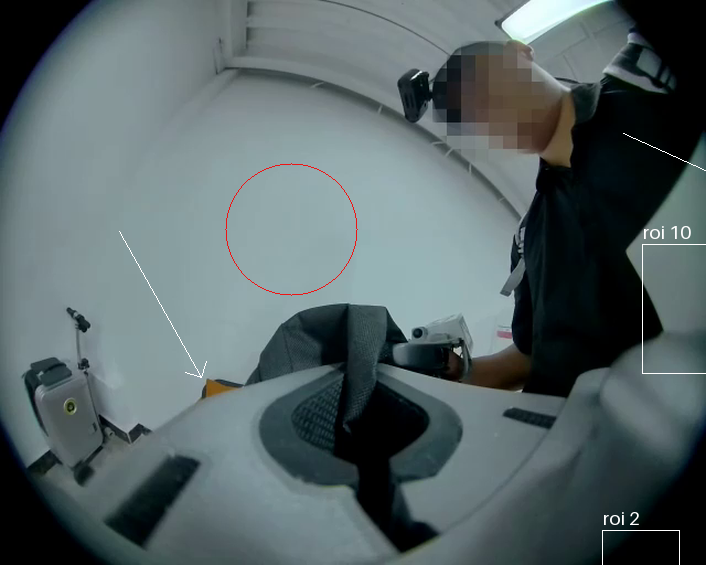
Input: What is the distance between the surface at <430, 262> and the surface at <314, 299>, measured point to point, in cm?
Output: roughly 75.7 cm
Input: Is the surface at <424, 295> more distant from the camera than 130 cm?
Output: no
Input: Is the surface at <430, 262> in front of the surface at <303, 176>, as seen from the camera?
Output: no
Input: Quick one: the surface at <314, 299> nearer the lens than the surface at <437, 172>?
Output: yes
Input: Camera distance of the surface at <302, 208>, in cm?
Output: roughly 77.1 cm
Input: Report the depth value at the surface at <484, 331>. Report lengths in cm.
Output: roughly 119.8 cm
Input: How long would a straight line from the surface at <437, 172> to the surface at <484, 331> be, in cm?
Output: roughly 141.1 cm
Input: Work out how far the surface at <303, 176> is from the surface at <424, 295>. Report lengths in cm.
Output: roughly 97.5 cm
